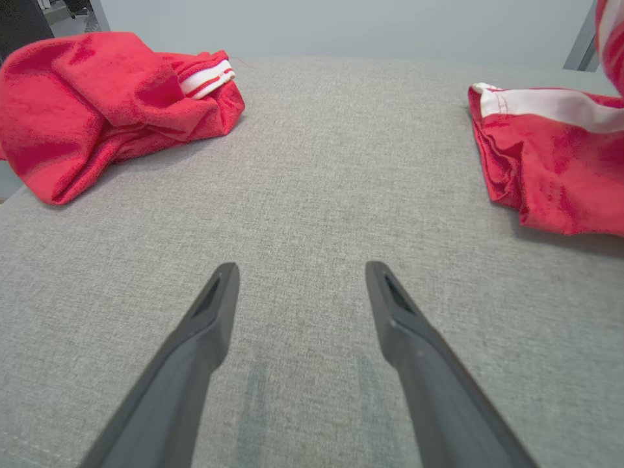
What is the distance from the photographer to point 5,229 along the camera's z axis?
20.6cm

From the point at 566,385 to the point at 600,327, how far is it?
35mm

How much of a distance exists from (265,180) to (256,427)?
0.474 ft

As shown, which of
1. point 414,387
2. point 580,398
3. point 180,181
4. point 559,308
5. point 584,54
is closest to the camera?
point 414,387

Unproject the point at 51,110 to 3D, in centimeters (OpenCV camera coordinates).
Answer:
(-17.1, -8.1, 20.4)

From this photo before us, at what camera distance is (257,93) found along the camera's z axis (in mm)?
309

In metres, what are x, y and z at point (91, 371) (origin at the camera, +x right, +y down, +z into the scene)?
(-0.102, 0.064, 0.142)

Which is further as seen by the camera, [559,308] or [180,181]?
[180,181]

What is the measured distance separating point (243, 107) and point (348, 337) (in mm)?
210

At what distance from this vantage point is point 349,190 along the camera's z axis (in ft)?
0.661

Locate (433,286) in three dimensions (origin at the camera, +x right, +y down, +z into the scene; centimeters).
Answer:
(6.0, 2.6, 15.5)

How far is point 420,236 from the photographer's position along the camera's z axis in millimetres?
175

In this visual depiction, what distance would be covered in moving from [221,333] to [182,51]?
0.804 meters

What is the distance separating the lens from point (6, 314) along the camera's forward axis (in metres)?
0.163

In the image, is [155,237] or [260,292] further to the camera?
[155,237]

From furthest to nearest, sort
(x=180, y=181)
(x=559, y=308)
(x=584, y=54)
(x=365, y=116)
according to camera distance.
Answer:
(x=584, y=54) → (x=365, y=116) → (x=180, y=181) → (x=559, y=308)

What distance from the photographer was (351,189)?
202mm

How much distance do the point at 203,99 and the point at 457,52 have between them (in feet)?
1.911

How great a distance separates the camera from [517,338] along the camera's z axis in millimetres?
138

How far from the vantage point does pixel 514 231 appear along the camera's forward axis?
173mm

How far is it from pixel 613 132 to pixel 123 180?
0.335 metres

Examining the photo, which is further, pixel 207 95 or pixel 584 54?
pixel 584 54

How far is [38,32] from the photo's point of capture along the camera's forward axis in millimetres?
1056
